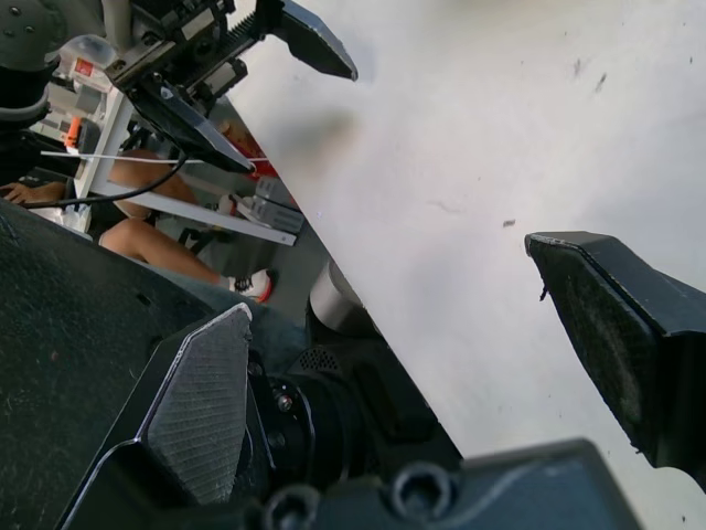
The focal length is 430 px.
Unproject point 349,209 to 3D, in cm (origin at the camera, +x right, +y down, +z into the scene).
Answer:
(-0.3, -3.4, 28.1)

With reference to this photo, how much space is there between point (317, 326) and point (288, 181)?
12.3cm

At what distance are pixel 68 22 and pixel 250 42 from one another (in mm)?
103

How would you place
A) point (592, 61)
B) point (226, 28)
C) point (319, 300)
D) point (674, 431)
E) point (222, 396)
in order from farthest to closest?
point (319, 300), point (226, 28), point (592, 61), point (222, 396), point (674, 431)

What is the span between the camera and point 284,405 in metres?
0.276

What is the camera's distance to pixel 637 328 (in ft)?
0.211

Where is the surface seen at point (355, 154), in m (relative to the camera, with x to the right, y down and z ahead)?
(0.001, -0.070, 0.281)

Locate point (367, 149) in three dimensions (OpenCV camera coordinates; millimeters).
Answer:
(9, -71, 274)

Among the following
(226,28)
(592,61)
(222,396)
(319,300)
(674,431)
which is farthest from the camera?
(319,300)

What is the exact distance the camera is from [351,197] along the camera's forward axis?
11.04 inches

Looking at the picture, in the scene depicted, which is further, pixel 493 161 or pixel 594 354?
pixel 493 161

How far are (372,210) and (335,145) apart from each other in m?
0.065

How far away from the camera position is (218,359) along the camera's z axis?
0.091 metres

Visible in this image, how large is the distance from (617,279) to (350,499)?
0.172ft

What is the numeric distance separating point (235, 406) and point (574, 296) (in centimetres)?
7.3

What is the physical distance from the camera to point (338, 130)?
0.980ft

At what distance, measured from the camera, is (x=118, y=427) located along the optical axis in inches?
2.60

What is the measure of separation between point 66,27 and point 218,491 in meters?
0.281

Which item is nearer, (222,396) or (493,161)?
(222,396)

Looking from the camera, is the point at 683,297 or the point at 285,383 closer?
the point at 683,297

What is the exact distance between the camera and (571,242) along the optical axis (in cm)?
8.3

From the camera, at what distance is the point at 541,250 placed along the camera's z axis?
9.7 centimetres

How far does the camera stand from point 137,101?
24.0cm
